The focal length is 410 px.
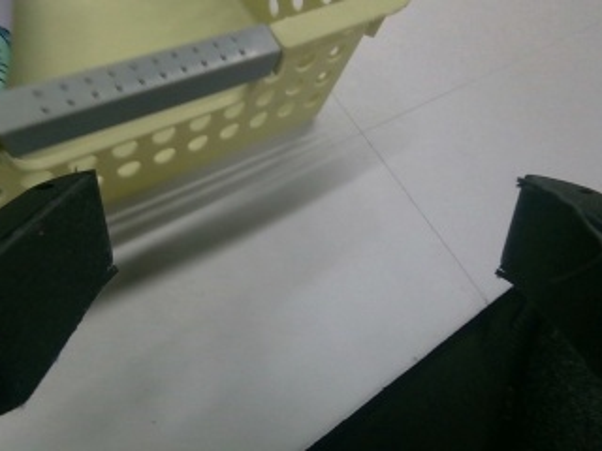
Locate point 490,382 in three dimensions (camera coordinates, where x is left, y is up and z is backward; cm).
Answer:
(-8.5, -7.1, -18.9)

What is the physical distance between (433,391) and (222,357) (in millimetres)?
92

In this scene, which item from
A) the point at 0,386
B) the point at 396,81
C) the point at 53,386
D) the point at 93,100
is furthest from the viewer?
the point at 396,81

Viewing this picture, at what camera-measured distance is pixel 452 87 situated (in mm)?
254

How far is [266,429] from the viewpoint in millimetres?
153

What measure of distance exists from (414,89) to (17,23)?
8.38 inches

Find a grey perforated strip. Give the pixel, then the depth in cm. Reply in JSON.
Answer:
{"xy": [134, 79], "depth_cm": 10.1}

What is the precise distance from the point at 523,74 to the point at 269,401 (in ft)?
0.857

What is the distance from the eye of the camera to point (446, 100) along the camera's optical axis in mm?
248

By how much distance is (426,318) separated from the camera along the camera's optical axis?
18.9cm

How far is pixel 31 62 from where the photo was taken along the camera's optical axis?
184 millimetres

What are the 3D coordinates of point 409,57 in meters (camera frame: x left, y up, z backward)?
(-0.066, 0.104, -0.254)

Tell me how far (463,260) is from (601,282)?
141 millimetres

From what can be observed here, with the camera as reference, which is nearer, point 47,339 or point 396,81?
point 47,339

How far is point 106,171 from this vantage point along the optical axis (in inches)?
5.78

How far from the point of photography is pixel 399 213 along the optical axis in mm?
207

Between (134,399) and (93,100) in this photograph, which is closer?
(93,100)

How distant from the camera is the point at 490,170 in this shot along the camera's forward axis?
0.773ft
